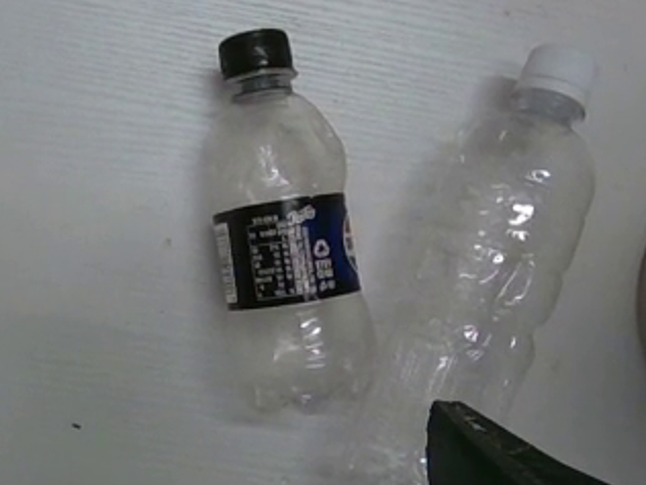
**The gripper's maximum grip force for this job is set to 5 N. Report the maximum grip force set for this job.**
The maximum grip force is set to 5 N.

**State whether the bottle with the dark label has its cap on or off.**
The bottle with the dark label has its cap on.

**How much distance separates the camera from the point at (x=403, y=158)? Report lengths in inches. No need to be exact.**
About 15 in.

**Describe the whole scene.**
Two clear plastic bottles lie on a pale, grained surface, one with a black cap and a dark label and the other with a white cap and no visible label. A dark gripper part pokes in at the bottom edge, and part of a dark object shows at the right edge.

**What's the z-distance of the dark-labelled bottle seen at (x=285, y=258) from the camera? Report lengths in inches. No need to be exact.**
About 12 in.

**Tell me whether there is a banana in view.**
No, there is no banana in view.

